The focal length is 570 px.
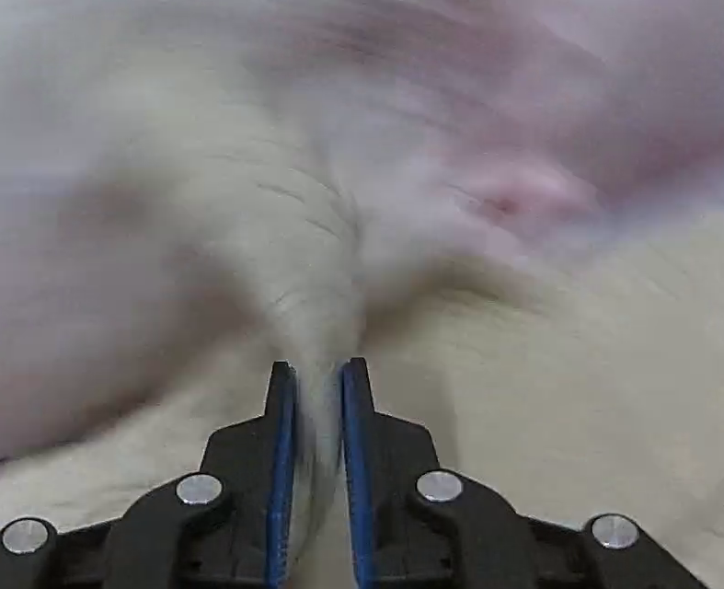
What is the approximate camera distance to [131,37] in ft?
0.759

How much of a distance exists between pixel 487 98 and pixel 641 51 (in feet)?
0.419

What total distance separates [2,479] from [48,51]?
218mm

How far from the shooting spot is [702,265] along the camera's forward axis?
329 millimetres

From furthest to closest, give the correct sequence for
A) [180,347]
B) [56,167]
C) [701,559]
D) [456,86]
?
[456,86], [180,347], [56,167], [701,559]

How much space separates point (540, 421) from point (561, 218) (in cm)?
15.8

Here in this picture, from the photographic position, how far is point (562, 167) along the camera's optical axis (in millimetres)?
371

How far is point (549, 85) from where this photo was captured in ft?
1.123

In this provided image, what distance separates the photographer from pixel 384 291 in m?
0.324

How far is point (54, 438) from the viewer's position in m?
0.269

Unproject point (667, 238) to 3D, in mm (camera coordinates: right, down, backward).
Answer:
(214, -34, -356)

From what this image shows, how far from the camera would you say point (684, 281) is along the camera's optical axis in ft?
1.044

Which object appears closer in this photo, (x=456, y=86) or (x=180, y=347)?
(x=180, y=347)

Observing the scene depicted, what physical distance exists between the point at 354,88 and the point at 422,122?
48 millimetres

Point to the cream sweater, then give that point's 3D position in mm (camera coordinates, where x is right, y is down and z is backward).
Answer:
(645, 467), at (127, 79, -224)

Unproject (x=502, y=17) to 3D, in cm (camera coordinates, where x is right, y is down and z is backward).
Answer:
(9.2, -17.3, -32.3)

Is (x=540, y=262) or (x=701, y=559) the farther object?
(x=540, y=262)

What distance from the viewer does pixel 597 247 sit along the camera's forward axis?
343mm
